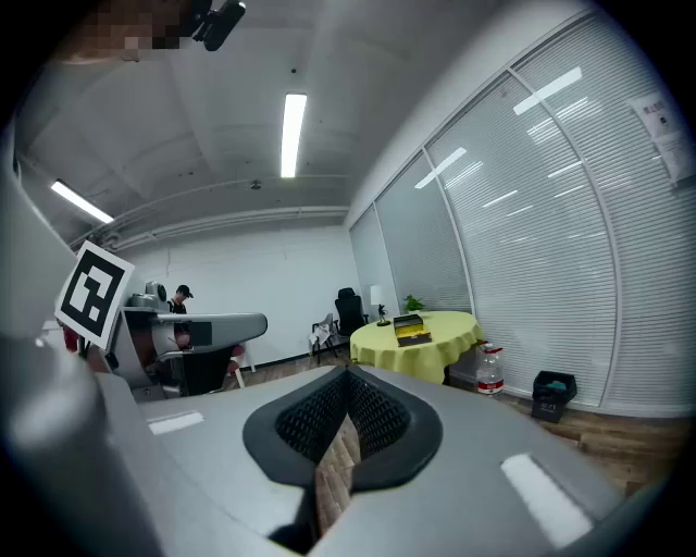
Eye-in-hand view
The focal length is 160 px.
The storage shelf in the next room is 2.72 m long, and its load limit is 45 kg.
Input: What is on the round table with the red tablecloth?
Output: The tablecloth is actually yellow-green, and on it are a lamp, a green plant and an open box.
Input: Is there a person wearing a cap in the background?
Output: Yes, a person in a dark cap is in the background on the left.
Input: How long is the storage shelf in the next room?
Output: The storage shelf is 2.72 m long.
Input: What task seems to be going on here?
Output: It isn't clear, but a gripper device with its jaws empty seems to be held or moved around a room, perhaps for recording or testing.
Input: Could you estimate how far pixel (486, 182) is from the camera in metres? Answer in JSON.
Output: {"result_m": 0.91}
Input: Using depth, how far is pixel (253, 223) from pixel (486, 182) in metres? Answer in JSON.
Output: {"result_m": 3.60}
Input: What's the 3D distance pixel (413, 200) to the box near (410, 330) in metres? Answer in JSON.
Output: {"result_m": 1.39}
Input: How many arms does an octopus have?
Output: An octopus has eight arms.
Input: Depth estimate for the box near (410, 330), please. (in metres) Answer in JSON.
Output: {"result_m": 1.06}
